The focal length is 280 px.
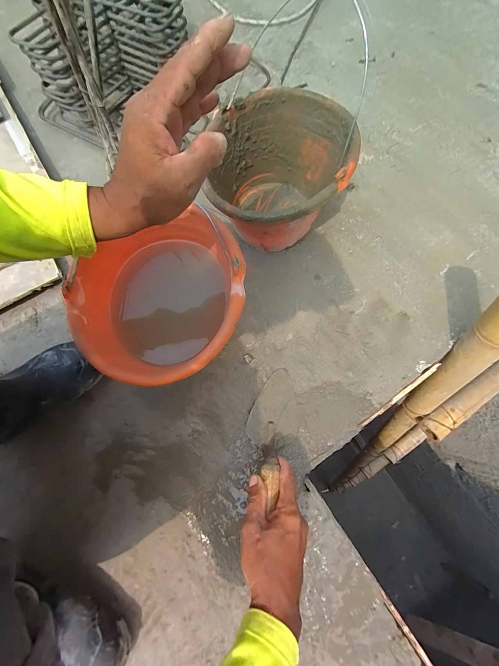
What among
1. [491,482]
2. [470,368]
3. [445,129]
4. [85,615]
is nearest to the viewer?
[85,615]

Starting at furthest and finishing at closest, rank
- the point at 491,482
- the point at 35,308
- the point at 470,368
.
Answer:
the point at 491,482 > the point at 35,308 > the point at 470,368

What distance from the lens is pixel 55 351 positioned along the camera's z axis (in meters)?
0.469

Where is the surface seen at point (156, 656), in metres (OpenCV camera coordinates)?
(-0.126, 0.437, 0.382)

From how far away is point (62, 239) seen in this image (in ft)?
0.783

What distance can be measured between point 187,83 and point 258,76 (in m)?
0.677

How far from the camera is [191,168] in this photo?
211mm

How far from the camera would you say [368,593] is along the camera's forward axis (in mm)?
390

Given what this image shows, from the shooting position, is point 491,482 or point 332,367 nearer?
point 332,367

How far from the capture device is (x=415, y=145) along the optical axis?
2.052ft

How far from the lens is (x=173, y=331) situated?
1.912 feet

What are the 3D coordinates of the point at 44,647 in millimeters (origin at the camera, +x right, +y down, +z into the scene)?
(-108, 165, 149)

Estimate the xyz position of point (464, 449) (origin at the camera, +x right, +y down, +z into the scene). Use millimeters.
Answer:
(1530, 831, 2012)

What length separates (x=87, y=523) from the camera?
42.8 centimetres

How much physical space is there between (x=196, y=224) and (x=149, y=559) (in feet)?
1.618

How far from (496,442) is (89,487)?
6.910ft

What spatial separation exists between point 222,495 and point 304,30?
1.069 meters

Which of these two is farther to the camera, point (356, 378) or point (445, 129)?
point (445, 129)

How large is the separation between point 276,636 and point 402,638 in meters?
0.265

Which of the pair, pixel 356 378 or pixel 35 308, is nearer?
pixel 356 378

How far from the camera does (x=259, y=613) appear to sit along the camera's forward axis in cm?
26.2

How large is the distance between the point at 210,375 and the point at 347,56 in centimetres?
83.8

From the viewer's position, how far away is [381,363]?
48.2cm
